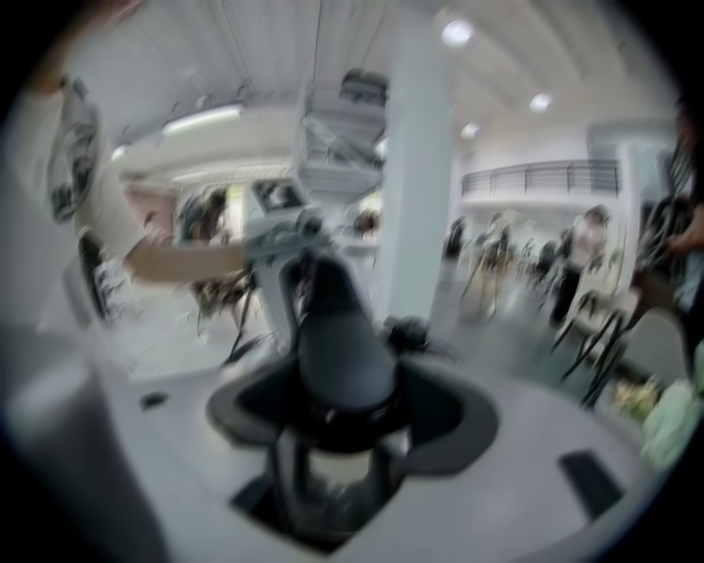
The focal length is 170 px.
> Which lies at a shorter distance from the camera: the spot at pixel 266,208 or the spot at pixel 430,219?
the spot at pixel 266,208
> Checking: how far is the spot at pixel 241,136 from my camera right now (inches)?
93.2 in
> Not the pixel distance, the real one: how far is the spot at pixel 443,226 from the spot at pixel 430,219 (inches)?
2.9 in
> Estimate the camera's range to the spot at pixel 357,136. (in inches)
43.1 in
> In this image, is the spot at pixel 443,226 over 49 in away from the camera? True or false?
false
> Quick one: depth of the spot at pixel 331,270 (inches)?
7.1 in
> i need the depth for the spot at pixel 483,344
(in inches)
50.8 in
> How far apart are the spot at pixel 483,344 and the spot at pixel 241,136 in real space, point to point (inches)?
198.3 in
